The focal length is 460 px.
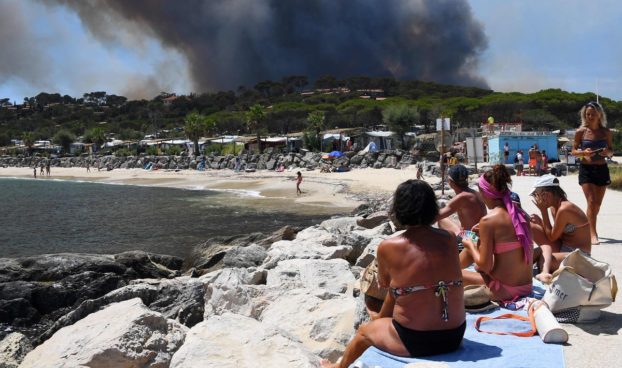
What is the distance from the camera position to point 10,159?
7062 centimetres

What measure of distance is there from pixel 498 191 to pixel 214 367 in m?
2.87

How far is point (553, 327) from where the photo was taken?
11.0 feet

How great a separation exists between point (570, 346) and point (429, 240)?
1.36m

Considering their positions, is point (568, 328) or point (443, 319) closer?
point (443, 319)

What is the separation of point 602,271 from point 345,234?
214 inches

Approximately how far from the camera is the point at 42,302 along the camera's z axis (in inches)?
279

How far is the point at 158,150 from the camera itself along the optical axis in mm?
58062

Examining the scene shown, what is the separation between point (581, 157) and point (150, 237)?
12466mm

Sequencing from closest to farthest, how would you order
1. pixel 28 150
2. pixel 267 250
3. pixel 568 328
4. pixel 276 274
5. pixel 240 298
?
pixel 568 328 → pixel 240 298 → pixel 276 274 → pixel 267 250 → pixel 28 150

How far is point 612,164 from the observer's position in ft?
65.9

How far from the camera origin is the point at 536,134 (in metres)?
30.1

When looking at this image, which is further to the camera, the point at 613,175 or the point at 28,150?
the point at 28,150

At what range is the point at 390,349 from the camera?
3.07m

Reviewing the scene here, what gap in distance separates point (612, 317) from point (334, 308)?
95.0 inches

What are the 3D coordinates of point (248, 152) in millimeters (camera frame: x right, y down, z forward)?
(-6332, -3153, 46875)

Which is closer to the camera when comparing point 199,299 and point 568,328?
point 568,328

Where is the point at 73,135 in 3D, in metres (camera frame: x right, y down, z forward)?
(-40.96, -8.40, 79.69)

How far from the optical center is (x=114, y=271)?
824 centimetres

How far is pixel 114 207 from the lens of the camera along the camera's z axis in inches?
919

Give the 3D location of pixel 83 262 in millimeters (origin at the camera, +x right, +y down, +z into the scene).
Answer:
(-4165, 1431, 8453)

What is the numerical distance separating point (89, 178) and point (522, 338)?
163 feet

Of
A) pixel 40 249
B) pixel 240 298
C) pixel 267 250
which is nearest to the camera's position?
pixel 240 298
